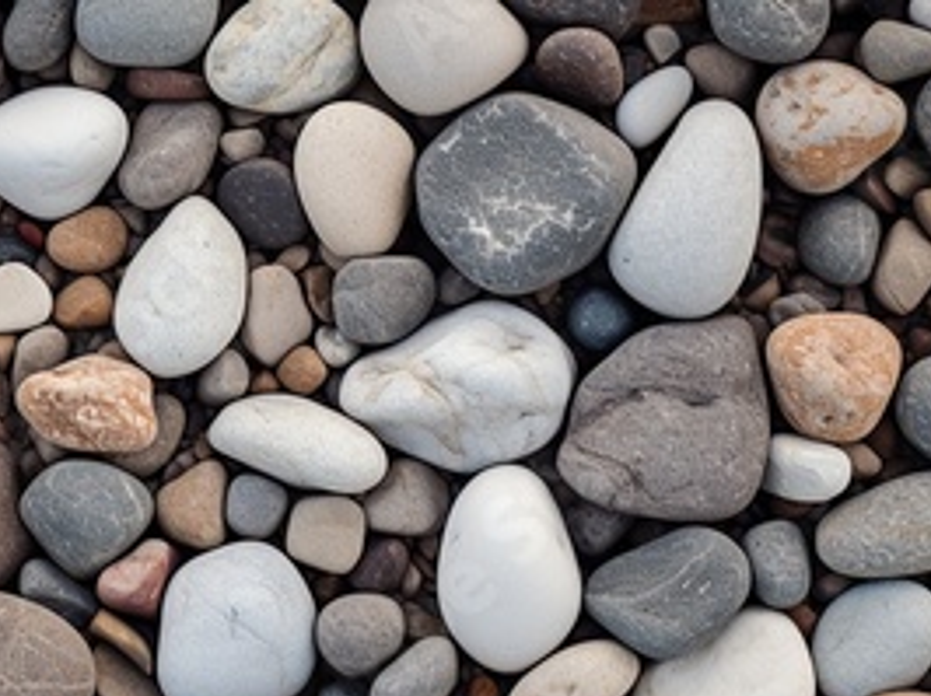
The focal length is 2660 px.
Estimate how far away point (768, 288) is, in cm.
59.1
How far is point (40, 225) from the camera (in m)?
0.59
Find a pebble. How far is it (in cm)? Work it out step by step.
Location: (467, 386)
Endpoints: (341, 403), (572, 372)
Apparent size = √((572 - 341)² + (403 - 372)²) = 233 px
Physical size ≈ 5.1 cm
Depth = focal length · physical size / apparent size = 2660 · 5.1 / 233 = 58.2 cm
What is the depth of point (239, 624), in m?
0.58
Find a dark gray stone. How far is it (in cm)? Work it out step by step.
Location: (523, 190)
Endpoints: (421, 218), (635, 166)
Apparent size = √((635 - 421)² + (218 - 166)²) = 220 px
Physical size ≈ 4.8 cm
Depth = focal length · physical size / apparent size = 2660 · 4.8 / 220 = 58.0 cm
